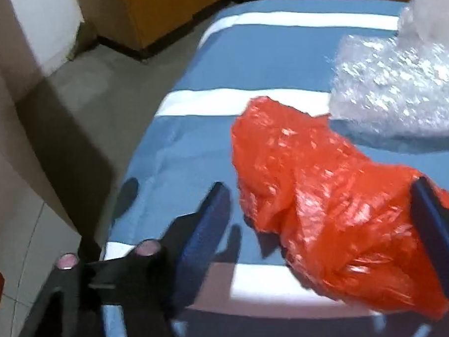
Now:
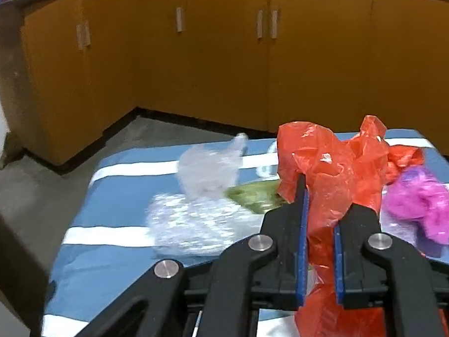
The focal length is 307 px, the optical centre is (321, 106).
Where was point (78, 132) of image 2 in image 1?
[164, 15]
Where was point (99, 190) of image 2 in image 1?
[221, 43]
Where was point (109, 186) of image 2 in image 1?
[237, 37]
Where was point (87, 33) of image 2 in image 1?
out of view
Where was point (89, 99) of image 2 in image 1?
out of view
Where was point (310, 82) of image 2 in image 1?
out of view
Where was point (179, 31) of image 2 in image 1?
out of view
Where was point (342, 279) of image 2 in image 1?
on the gripper
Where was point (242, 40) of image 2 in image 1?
out of view
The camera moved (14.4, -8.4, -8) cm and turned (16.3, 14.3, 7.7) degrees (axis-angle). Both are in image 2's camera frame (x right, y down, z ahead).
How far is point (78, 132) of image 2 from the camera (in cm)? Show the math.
Match in image 1: (164, 15)
Lens distortion: too large to triangulate
Depth ≈ 102.9 cm
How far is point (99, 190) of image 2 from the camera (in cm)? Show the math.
Match in image 1: (221, 43)
Lens distortion: too large to triangulate
Depth ≈ 33.2 cm
